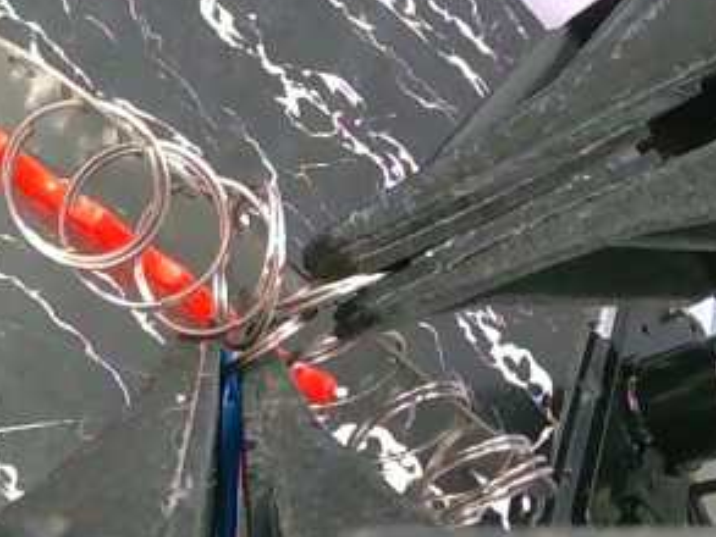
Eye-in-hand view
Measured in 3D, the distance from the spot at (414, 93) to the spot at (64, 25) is 21 centimeters.
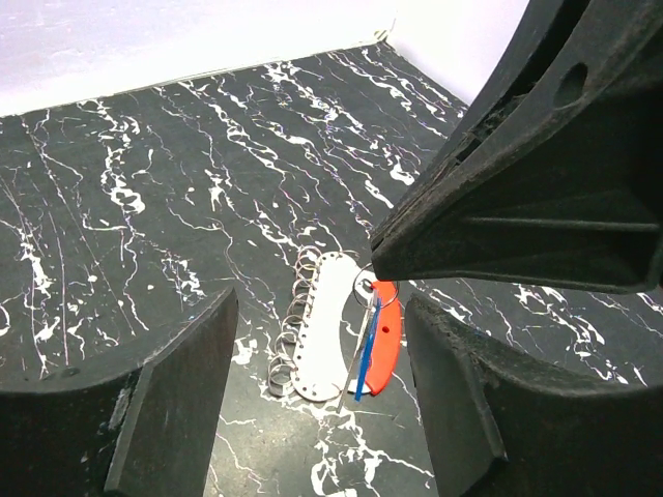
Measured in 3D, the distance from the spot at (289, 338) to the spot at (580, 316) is 31 centimeters.
